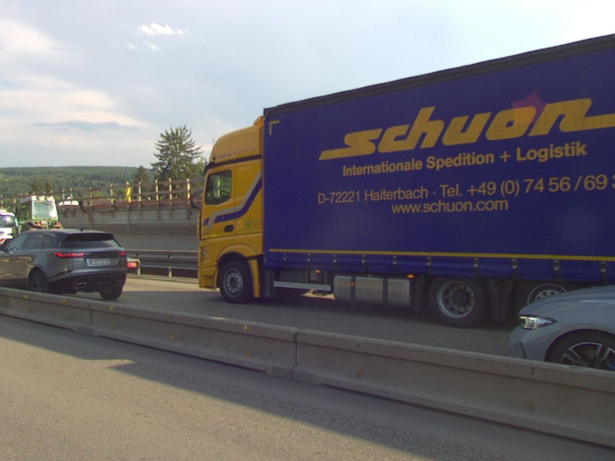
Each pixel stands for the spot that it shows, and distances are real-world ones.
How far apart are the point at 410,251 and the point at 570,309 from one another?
3900 millimetres

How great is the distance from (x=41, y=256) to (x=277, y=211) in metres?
5.07

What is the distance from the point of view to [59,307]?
8.20m

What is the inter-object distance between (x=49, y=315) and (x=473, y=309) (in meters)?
6.97

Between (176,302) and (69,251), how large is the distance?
269 centimetres

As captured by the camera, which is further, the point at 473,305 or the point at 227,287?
the point at 227,287

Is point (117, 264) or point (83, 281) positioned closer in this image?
point (83, 281)

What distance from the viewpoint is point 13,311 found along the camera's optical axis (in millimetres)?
9313

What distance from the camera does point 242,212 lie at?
11.0m

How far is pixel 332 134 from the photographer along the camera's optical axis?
9.59 metres

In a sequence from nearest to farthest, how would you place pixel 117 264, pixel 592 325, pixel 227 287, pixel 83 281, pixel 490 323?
1. pixel 592 325
2. pixel 490 323
3. pixel 83 281
4. pixel 117 264
5. pixel 227 287

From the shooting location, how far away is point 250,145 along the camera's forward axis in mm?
10917

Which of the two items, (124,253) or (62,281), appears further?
(124,253)

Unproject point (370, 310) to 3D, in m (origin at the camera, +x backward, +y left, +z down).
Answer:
(-9.80, -1.15, 1.44)

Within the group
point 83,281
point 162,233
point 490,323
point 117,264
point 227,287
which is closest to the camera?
point 490,323

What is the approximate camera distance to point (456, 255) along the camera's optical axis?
823 centimetres

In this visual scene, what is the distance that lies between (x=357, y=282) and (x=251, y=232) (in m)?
2.71

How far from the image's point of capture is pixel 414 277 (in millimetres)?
8722

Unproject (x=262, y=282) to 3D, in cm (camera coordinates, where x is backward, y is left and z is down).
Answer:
(-1078, 95, 105)

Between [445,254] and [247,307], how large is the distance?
4.37 metres

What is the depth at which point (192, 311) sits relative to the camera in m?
10.3

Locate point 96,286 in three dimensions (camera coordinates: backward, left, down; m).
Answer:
(-10.19, 4.29, 1.10)

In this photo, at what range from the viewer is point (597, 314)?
4.48m
